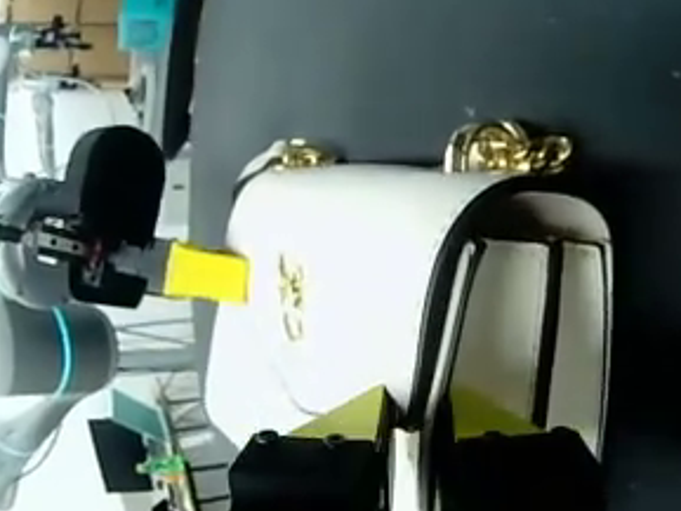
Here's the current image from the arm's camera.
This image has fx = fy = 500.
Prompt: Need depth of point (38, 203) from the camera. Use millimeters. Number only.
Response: 302

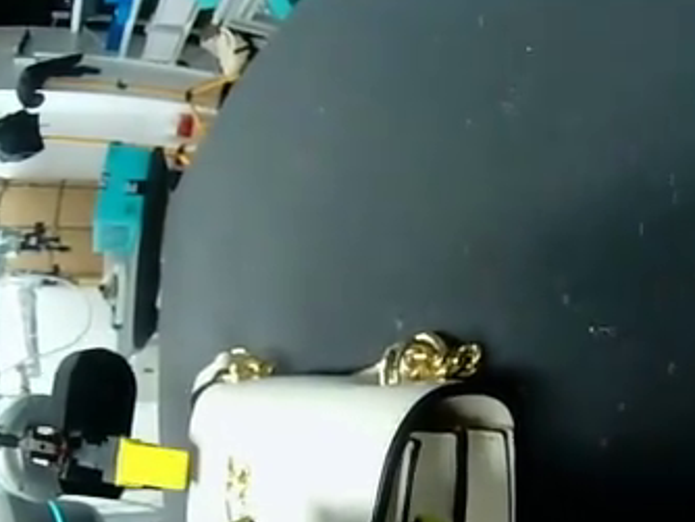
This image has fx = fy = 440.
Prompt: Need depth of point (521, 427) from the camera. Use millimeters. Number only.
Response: 122

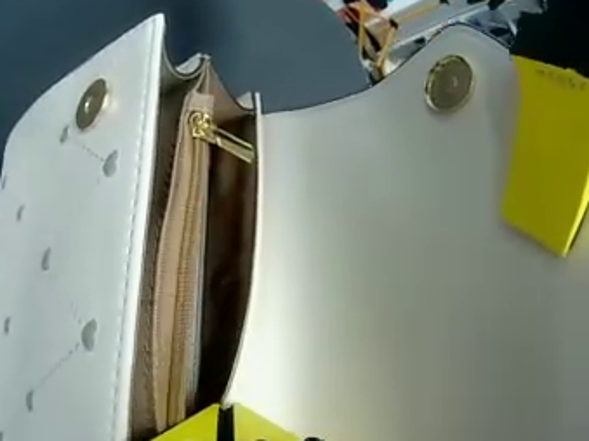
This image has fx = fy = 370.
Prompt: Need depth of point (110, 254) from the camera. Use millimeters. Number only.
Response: 87

